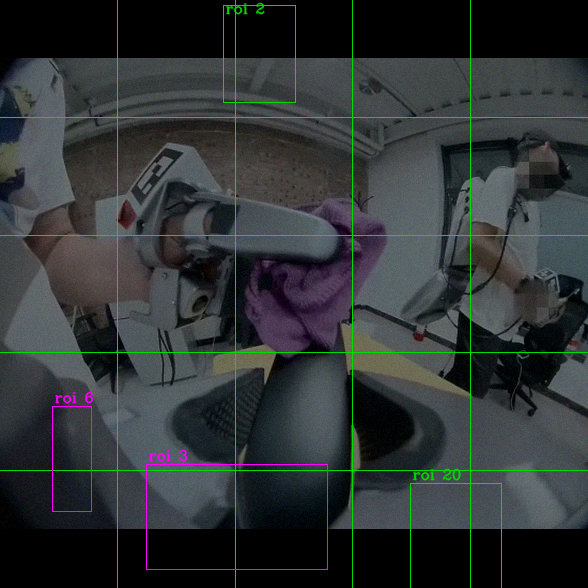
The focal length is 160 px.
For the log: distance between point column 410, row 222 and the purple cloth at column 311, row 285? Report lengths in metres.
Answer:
Around 2.21 m.
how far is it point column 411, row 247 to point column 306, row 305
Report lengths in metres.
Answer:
Around 2.17 m.
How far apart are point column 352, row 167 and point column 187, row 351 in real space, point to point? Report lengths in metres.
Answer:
Around 2.87 m.
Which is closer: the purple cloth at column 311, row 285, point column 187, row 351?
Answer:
The purple cloth at column 311, row 285.
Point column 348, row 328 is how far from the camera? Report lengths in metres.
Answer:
Around 0.69 m.
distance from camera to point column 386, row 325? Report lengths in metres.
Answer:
Around 2.01 m.
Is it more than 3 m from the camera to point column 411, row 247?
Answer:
Nope.
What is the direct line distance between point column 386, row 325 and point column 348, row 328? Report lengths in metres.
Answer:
Around 1.69 m.
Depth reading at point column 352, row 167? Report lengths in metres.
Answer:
Around 1.85 m.
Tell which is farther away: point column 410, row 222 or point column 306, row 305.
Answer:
Point column 410, row 222.
